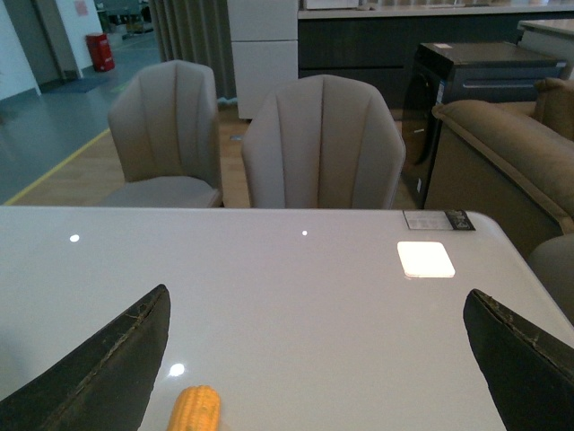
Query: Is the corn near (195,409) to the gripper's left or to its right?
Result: left
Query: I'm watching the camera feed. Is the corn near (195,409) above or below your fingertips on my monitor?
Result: below
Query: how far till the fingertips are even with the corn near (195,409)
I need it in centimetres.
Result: around 14.5 centimetres
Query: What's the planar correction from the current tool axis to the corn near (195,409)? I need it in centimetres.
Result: left: 10.5 centimetres, then down: 28.7 centimetres
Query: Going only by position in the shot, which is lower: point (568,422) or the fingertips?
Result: point (568,422)
